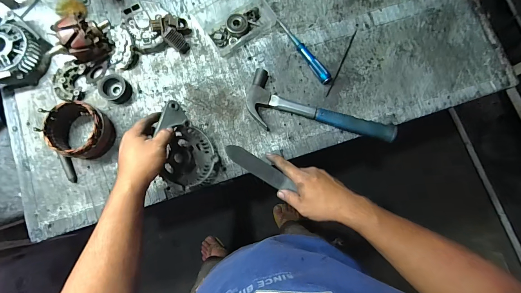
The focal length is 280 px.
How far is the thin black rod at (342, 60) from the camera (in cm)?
66.0
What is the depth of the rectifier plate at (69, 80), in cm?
64.1
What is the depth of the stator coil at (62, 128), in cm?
59.8
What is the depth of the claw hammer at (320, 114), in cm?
62.3
